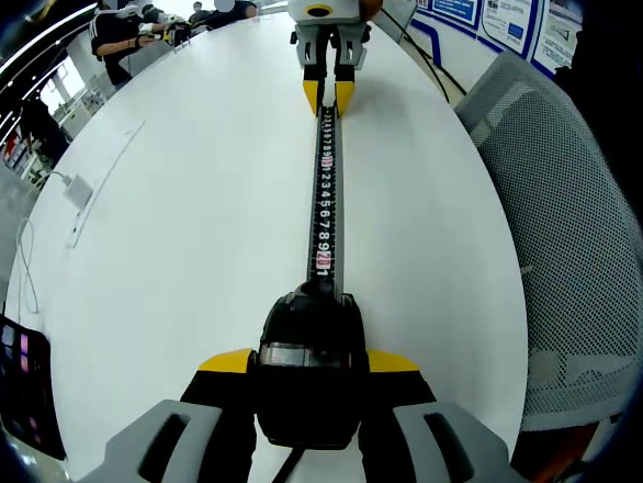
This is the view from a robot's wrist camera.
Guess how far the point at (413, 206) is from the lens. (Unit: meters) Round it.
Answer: 0.21
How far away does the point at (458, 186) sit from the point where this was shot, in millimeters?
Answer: 223
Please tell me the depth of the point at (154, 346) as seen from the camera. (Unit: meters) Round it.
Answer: 0.16
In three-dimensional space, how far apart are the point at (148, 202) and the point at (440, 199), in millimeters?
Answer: 341
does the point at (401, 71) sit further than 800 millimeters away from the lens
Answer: No.
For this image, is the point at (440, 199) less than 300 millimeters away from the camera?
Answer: Yes.
